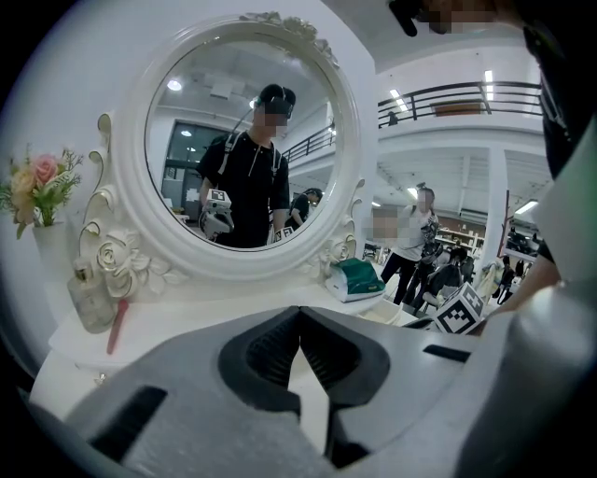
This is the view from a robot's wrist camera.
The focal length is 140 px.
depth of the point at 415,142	166.9 cm.
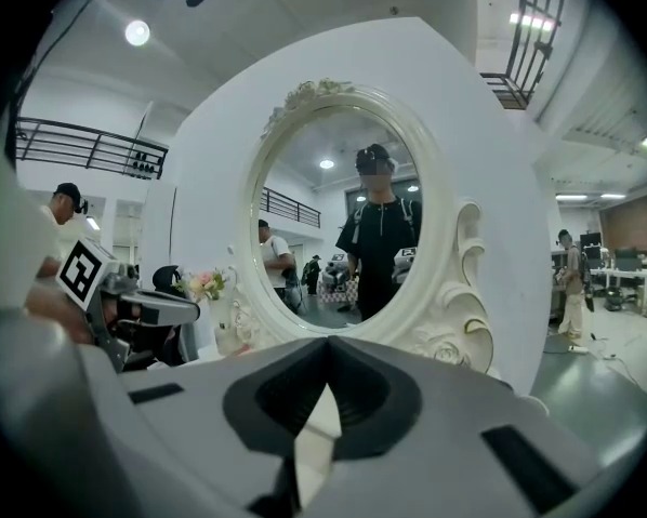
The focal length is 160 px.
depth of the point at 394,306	24.5 cm.
